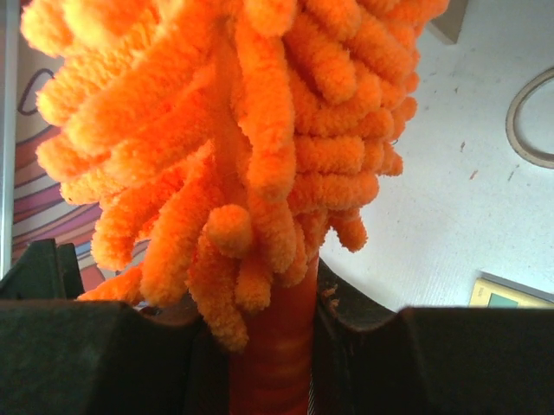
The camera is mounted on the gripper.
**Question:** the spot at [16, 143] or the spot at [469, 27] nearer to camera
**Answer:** the spot at [469, 27]

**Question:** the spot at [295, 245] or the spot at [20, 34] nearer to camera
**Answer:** the spot at [295, 245]

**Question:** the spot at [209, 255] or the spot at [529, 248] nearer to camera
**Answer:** the spot at [209, 255]

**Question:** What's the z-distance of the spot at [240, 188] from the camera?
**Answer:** 6.9 cm

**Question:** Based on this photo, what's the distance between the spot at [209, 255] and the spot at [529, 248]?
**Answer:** 36.2 cm

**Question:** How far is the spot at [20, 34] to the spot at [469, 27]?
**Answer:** 49.6 cm

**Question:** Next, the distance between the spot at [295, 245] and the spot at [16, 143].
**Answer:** 48.6 cm

